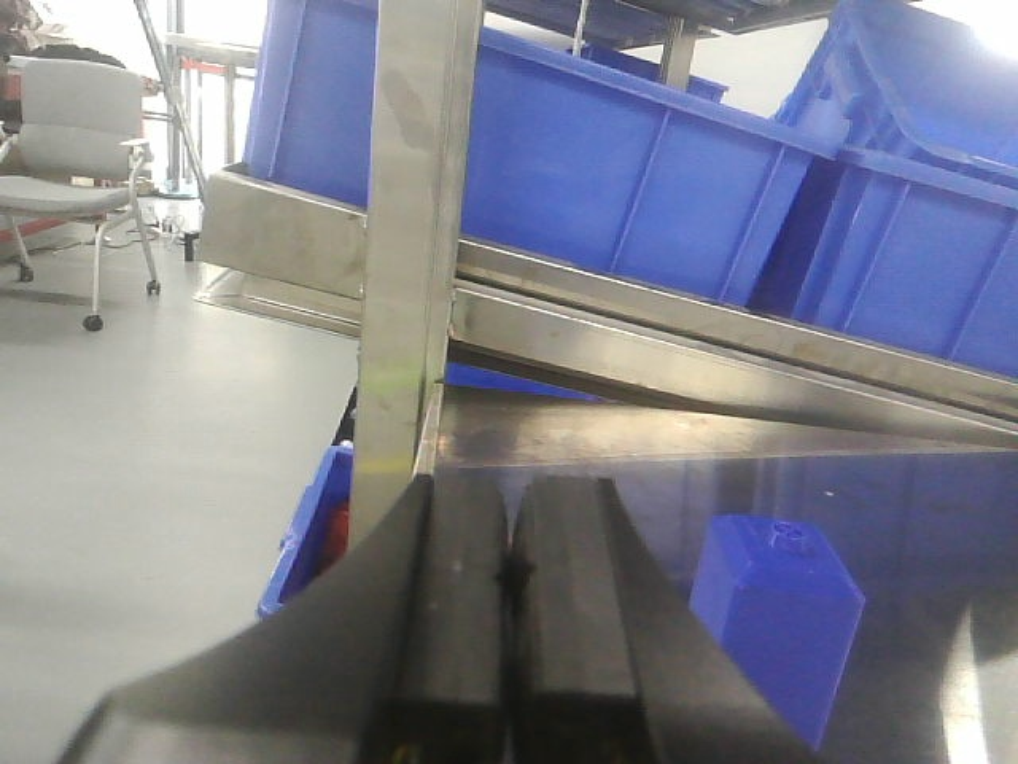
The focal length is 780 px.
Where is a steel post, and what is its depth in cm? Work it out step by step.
Pixel: (411, 239)
Edge pixels: (365, 270), (454, 276)
Size in the image = √((454 - 365)² + (276 - 270)²) = 89 px
Real size ≈ 6.1 cm
Distance = focal length · real size / size in the image = 780 · 6.1 / 89 = 53.5 cm
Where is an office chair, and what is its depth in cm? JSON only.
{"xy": [72, 152], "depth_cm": 271.8}
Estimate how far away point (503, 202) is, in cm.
63.8
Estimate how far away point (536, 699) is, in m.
0.072
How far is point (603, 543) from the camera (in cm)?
9.4
